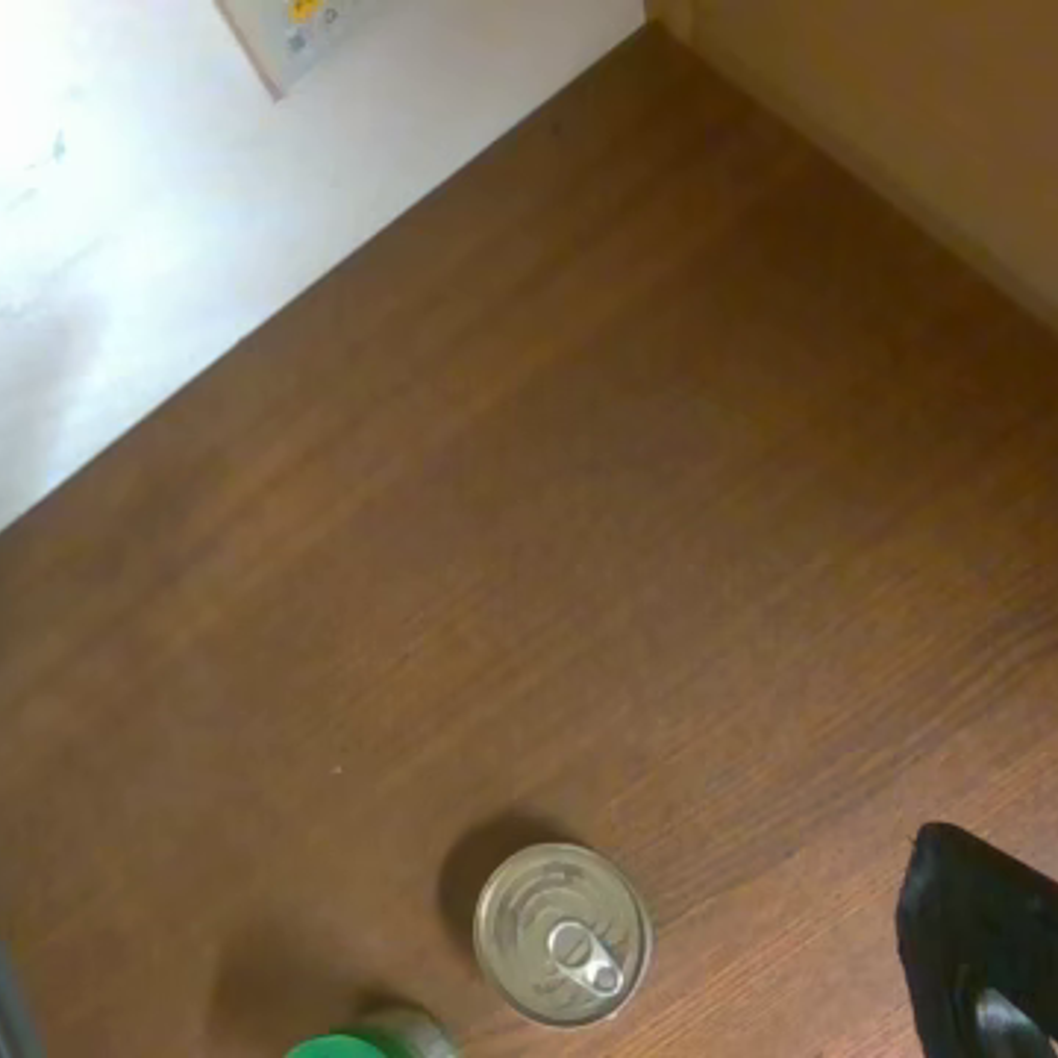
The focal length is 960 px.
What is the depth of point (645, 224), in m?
0.548
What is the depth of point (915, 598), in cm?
44.2
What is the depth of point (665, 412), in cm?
50.8
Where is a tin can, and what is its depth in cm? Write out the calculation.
Location: (562, 924)
Endpoints: (503, 994), (621, 875)
Span in pixels = sqrt((621 - 503)**2 + (994 - 875)**2) = 168 px
Real span ~ 7.2 cm
Depth = focal length * real span / span in pixels = 960 * 7.2 / 168 = 41.1 cm
